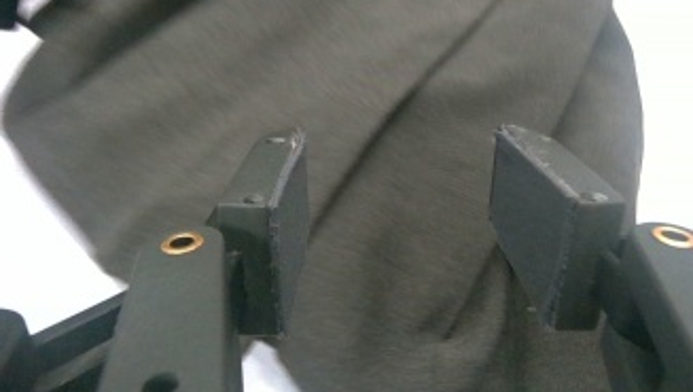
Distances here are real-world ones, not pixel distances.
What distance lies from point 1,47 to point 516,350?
16.51 inches

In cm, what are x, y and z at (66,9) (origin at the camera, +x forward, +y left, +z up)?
(26.8, 16.2, 10.9)

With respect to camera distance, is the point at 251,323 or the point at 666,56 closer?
the point at 251,323

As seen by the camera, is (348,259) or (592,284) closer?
(592,284)

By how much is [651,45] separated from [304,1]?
0.664 ft

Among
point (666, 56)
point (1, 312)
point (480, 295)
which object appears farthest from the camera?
point (666, 56)

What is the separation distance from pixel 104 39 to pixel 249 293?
0.250 meters

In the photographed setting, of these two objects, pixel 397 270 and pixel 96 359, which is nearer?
pixel 96 359

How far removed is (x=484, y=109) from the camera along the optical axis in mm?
227

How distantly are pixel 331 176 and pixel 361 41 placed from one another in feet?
0.289

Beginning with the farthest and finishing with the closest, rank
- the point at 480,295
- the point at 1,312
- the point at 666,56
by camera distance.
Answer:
the point at 666,56
the point at 480,295
the point at 1,312

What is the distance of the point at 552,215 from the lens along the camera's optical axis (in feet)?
0.264

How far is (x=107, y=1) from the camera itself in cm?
26.8

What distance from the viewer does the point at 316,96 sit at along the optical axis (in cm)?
24.5

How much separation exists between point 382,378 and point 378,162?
98mm

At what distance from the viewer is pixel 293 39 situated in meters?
0.265

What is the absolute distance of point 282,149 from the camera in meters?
0.098

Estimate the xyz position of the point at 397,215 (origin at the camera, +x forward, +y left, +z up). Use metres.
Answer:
(0.213, -0.024, -0.009)

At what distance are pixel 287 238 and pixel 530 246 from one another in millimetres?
47

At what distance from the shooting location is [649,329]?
0.062 m

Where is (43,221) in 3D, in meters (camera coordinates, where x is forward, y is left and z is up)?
(0.267, 0.170, -0.014)

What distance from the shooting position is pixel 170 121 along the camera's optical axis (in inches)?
10.02

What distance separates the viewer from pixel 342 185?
0.220m
